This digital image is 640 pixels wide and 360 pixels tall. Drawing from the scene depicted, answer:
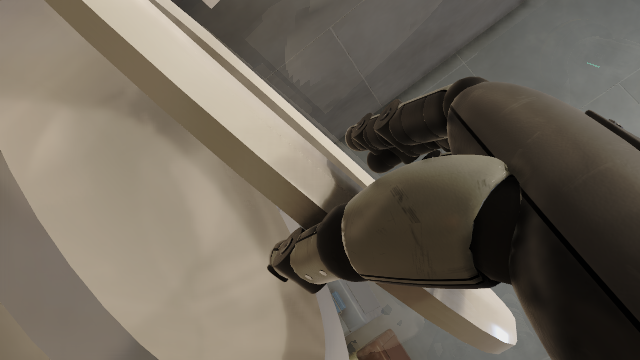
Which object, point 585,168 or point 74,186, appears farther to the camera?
point 74,186

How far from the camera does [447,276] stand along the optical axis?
8.0 cm

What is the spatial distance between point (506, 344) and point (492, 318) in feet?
0.07

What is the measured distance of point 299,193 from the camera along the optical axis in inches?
4.87

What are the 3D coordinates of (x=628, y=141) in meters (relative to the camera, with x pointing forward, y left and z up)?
(0.072, -0.050, 0.006)

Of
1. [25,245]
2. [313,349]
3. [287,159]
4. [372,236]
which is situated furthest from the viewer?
[313,349]

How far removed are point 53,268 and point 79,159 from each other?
0.33 meters

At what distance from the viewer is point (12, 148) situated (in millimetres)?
432

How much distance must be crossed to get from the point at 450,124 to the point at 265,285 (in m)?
0.33

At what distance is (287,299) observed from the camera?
387 mm

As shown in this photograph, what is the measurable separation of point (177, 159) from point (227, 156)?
362mm

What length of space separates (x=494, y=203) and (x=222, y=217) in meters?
0.39

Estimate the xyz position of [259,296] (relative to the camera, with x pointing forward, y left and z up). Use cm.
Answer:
(39.9, 5.4, -10.4)

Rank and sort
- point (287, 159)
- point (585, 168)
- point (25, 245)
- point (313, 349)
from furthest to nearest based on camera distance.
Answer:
point (313, 349) > point (25, 245) > point (287, 159) > point (585, 168)

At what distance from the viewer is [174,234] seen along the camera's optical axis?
453mm

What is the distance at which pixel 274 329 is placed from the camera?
1.209ft

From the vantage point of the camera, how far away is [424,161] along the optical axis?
3.43 inches

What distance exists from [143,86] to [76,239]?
385 mm

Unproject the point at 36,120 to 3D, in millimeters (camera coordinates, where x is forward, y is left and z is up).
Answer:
(433, 274, 57)

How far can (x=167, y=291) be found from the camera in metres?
0.42

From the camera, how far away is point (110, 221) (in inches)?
17.87

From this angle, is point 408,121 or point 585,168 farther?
point 408,121
